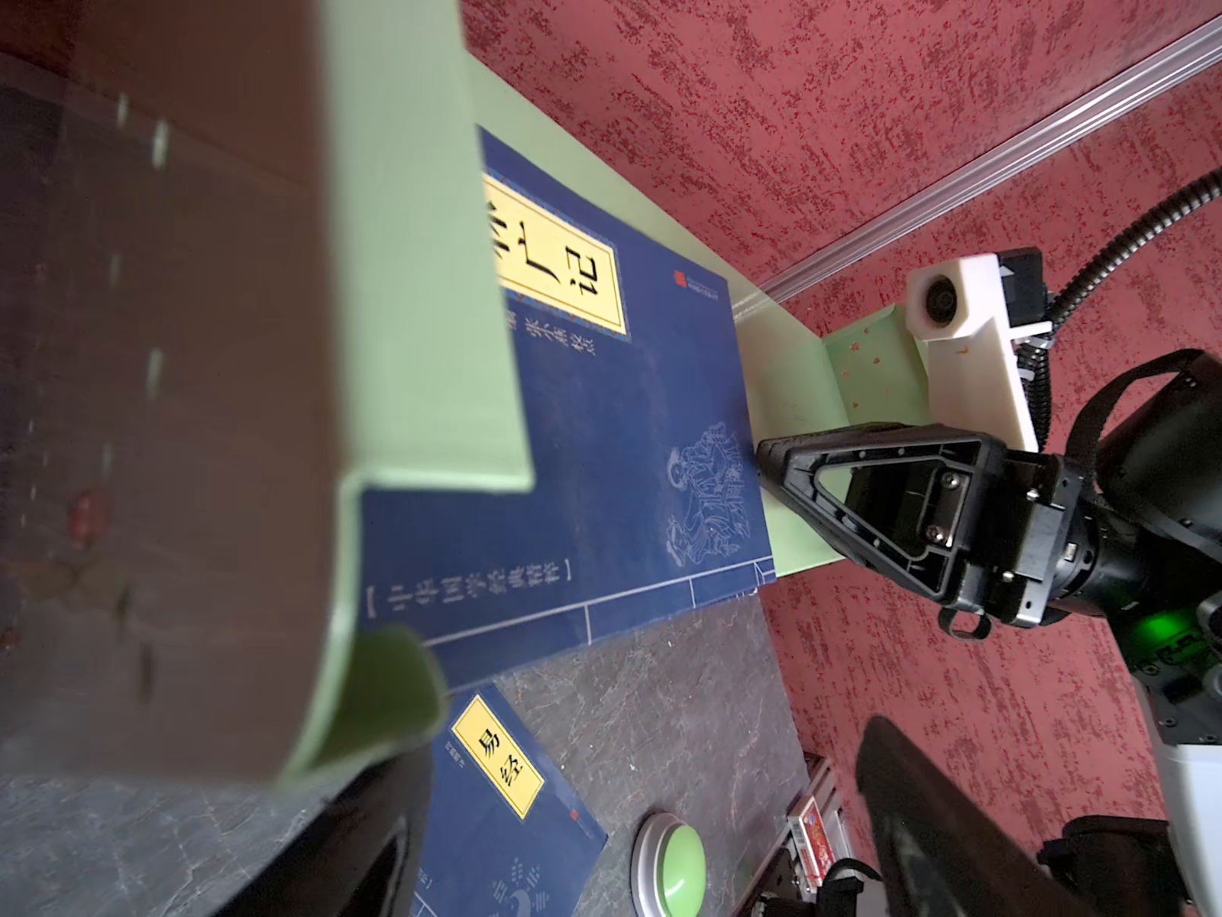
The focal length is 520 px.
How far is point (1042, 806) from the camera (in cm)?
69.6
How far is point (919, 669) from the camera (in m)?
0.780
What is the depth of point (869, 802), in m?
0.093
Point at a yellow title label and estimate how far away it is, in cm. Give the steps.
Pixel: (481, 733)
Edges: (464, 711), (533, 801)
Apparent size = √((533 - 464)² + (801 - 711)²) = 113 px
Physical size ≈ 9.0 cm
Distance = focal length × physical size / apparent size = 520 × 9.0 / 113 = 41.4 cm
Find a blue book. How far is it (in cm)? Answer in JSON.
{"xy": [634, 539], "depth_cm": 15.3}
